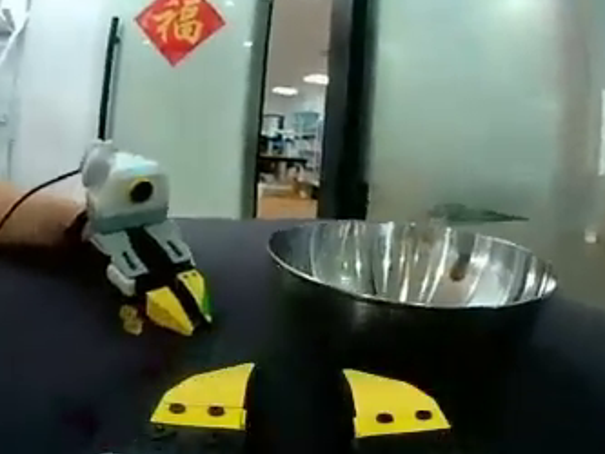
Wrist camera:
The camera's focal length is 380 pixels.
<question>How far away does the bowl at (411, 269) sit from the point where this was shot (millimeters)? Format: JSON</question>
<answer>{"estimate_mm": 305}</answer>
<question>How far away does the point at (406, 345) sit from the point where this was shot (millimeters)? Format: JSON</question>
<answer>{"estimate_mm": 175}</answer>
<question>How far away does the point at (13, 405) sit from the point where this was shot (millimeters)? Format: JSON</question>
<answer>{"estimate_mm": 157}</answer>
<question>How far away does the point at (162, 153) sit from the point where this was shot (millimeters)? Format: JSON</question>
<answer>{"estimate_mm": 1735}</answer>
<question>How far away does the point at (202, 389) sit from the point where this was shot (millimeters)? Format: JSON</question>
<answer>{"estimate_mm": 91}</answer>
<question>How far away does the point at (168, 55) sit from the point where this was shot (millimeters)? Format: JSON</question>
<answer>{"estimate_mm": 1643}</answer>
